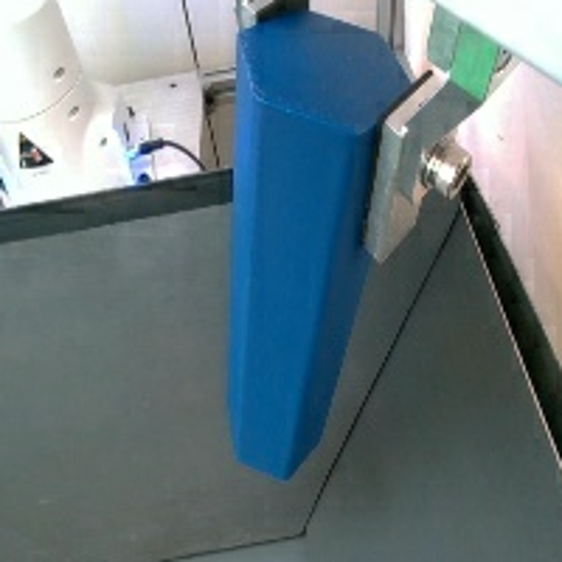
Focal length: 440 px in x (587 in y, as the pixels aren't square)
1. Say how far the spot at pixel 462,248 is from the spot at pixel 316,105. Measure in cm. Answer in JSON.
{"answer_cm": 24.2}
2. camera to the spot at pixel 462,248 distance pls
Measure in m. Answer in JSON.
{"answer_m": 0.314}
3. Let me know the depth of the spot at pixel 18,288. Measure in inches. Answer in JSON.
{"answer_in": 13.5}
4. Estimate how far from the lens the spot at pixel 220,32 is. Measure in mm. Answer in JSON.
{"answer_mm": 807}
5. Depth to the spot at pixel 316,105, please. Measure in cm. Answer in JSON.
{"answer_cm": 10.6}
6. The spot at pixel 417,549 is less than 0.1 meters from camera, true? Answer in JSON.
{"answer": false}
